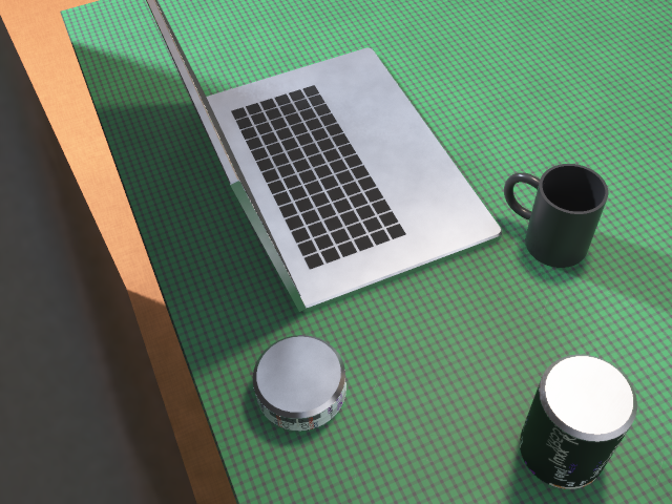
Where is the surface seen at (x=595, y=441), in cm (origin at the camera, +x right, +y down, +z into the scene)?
(19.4, 14.2, 57.1)

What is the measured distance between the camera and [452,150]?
0.902m

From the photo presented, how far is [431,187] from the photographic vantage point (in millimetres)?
853

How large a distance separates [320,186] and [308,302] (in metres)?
0.156

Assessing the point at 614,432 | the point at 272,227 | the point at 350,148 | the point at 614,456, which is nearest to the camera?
the point at 614,432

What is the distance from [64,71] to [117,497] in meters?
1.744

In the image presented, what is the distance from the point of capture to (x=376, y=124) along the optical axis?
0.917m

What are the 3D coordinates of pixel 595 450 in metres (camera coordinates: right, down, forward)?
(0.199, 0.153, 0.586)

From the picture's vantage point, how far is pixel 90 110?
1.976 metres

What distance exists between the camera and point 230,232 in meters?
0.841

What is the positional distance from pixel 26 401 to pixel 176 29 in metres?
0.765

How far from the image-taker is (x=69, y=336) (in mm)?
631

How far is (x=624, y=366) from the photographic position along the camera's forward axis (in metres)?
0.724

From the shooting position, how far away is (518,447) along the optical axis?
680 mm

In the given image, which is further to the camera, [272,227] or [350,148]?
[350,148]

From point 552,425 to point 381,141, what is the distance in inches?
16.77

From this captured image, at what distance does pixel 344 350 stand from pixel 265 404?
0.347ft

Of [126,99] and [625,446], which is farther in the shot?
[126,99]

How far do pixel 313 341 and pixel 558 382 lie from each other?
0.228 meters

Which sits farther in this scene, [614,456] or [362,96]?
[362,96]

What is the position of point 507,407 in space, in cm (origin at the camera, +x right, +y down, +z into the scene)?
(15.8, 14.4, 70.4)

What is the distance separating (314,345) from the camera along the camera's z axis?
711 mm

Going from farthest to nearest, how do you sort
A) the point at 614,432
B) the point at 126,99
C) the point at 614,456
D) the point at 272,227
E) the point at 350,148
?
1. the point at 126,99
2. the point at 350,148
3. the point at 272,227
4. the point at 614,456
5. the point at 614,432
